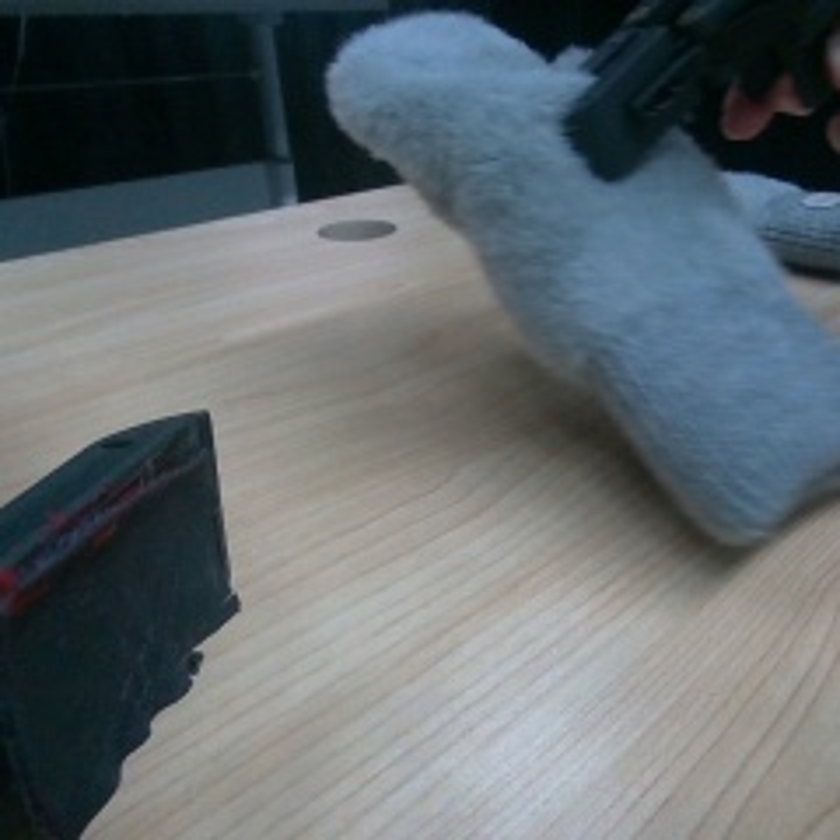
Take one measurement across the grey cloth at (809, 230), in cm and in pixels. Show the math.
True size ≈ 4.1 cm
Edges: (802, 266), (817, 194)
Apparent size = √((817 − 802)² + (266 − 194)²) = 74 px
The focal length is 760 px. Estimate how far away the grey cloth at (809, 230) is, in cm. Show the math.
Distance = focal length × true size ÷ apparent size = 760 × 4.1 ÷ 74 = 42.1 cm
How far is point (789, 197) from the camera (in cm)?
42.2
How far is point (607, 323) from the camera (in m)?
0.209
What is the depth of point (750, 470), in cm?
19.6
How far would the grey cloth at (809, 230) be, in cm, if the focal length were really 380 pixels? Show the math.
Distance = focal length × true size ÷ apparent size = 380 × 4.1 ÷ 74 = 21.1 cm
